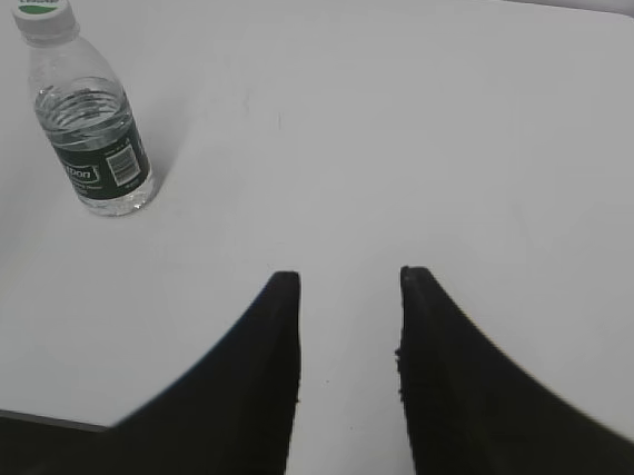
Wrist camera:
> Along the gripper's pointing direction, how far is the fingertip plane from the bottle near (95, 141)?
about 25.3 centimeters
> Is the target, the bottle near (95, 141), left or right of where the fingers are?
left
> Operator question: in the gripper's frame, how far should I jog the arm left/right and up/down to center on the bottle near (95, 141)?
16.7 centimeters to the left / 4.4 centimeters down
